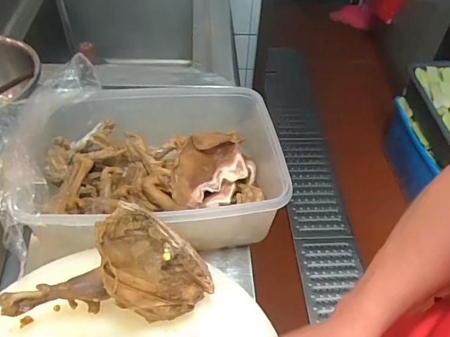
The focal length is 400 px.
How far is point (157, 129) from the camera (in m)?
0.591
